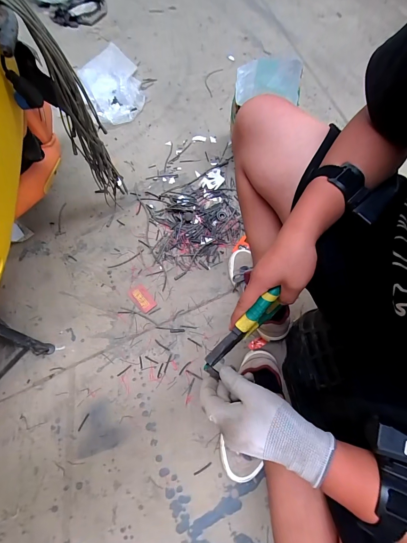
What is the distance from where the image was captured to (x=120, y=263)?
0.830m

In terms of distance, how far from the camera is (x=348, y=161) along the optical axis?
0.372 m

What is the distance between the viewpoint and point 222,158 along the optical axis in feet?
3.272

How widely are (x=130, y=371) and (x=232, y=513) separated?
36.9 centimetres

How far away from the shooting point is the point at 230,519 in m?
0.569

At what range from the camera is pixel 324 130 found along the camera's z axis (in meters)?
0.450

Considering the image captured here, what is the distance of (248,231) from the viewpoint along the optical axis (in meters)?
0.568

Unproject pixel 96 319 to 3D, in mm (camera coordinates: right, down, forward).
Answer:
(-294, 130, 758)

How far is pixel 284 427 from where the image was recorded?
301 mm

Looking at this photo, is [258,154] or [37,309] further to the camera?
[37,309]

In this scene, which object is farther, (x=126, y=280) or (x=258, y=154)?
(x=126, y=280)

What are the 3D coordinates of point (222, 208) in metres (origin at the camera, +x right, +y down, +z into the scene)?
(0.060, -0.204, 0.906)

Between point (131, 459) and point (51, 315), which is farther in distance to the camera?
point (51, 315)

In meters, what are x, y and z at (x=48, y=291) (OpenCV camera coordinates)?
(-0.448, 0.058, 0.797)

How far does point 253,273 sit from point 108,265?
1.872ft

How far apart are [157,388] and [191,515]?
0.260 metres

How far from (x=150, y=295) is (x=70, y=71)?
0.523 metres

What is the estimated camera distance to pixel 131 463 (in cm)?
61.2

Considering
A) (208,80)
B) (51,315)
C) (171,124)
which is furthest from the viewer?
(208,80)

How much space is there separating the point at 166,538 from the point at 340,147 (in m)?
0.779

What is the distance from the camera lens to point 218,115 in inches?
43.87

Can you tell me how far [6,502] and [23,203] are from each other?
673 millimetres

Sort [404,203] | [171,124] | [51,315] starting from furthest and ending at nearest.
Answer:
1. [171,124]
2. [51,315]
3. [404,203]
